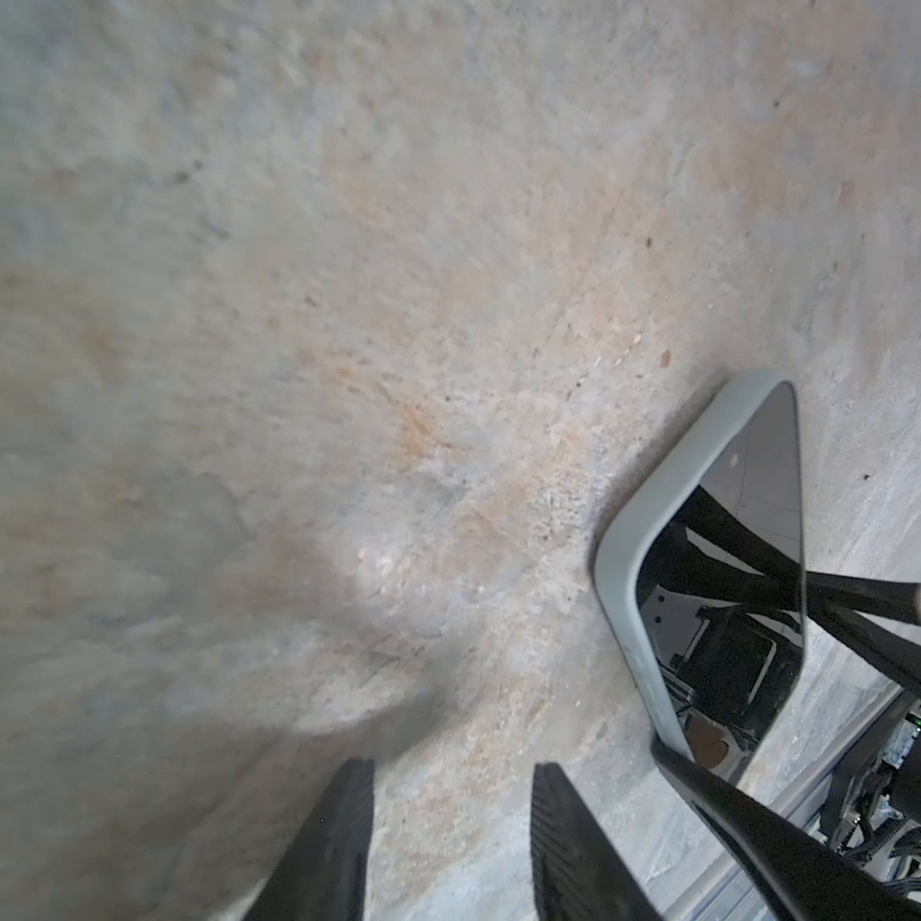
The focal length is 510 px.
What tool-frame translation puts the tip on the grey case @ 619,557? Measure in centimeters. Reply in plain English.
=> Expressed in the hand's own frame, the displacement to the grey case @ 619,557 is 3.9 cm right, 2.3 cm up and 3.6 cm forward.
